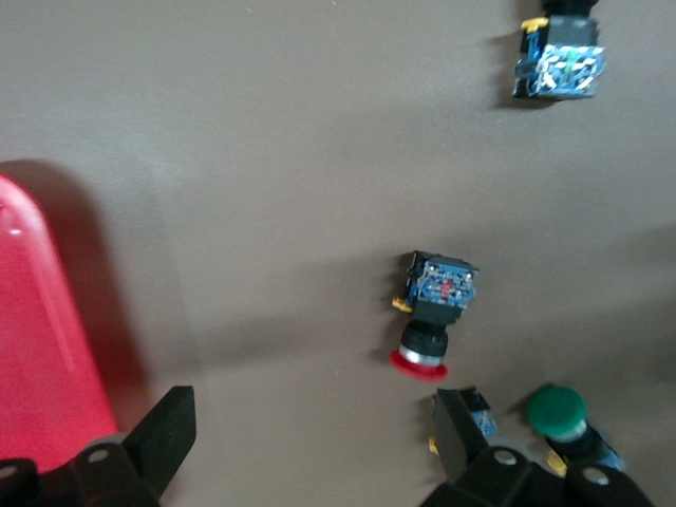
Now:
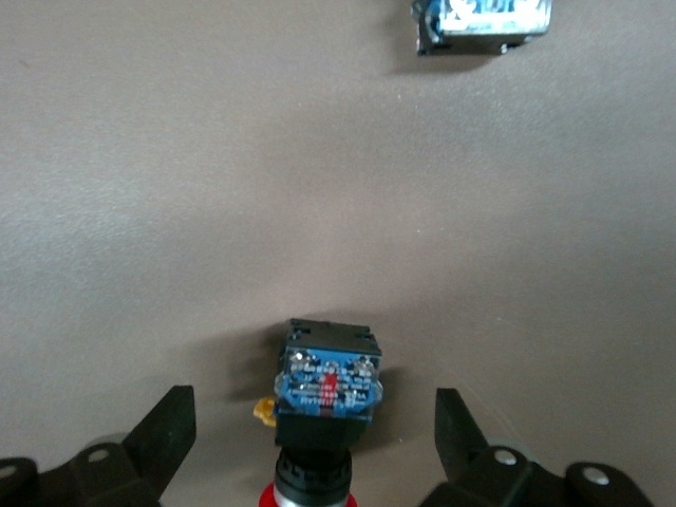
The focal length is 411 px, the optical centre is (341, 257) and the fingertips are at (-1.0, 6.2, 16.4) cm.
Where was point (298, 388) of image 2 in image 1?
[429, 286]
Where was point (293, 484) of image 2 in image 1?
[417, 342]
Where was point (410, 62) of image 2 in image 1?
[507, 101]
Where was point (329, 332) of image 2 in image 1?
[443, 258]
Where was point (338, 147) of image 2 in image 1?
[457, 147]
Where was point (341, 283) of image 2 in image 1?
[449, 230]
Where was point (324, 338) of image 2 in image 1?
[445, 259]
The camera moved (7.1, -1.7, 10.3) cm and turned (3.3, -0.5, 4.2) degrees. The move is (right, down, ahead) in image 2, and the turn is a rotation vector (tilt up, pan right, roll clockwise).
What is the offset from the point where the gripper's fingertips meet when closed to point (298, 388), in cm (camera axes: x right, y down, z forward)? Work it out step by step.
Same point in image 1: (429, 286)
Lens distortion: small
Without the rotation = (429, 286) rotated by (-3.3, 0.5, -4.2) degrees = (436, 303)
Shift in x = 436 - 298 = 138 px
Pixels from centre = 436 - 341 = 95 px
Depth = (focal length * move right - pixels from centre * move ahead) / shift = (411 * 7.1 - 95 * 10.3) / 138 = (2918.1 - 978.5) / 138 = 1939.6 / 138 = 14.1 cm
Right of the camera = (x - centre x) * depth / focal length = (298 - 341) * 14.1 / 411 = -1.5 cm
Down from the camera = (y - centre y) * depth / focal length = (388 - 257) * 14.1 / 411 = 4.5 cm
Offset = (right, down, depth) - fingertips = (-1.5, 4.5, 14.1) - (-1.0, 6.2, 16.4) = (-0.5, -1.7, -2.3) cm
Between the fingers? no
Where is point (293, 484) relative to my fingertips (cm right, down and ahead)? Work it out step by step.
Same point in image 1: (417, 342)
Lens distortion: small
Without the rotation = (417, 342) rotated by (-3.3, 0.5, -4.2) degrees = (429, 361)
Shift in x = 429 - 293 = 136 px
Pixels from centre = 429 - 341 = 88 px
Depth = (focal length * move right - pixels from centre * move ahead) / shift = (411 * 7.1 - 88 * 10.3) / 136 = (2918.1 - 906.4) / 136 = 2011.7 / 136 = 14.8 cm
Right of the camera = (x - centre x) * depth / focal length = (293 - 341) * 14.8 / 411 = -1.7 cm
Down from the camera = (y - centre y) * depth / focal length = (484 - 257) * 14.8 / 411 = 8.2 cm
Offset = (right, down, depth) - fingertips = (-1.7, 8.2, 14.8) - (-1.0, 6.2, 16.4) = (-0.7, 2.0, -1.6) cm
Between the fingers? no
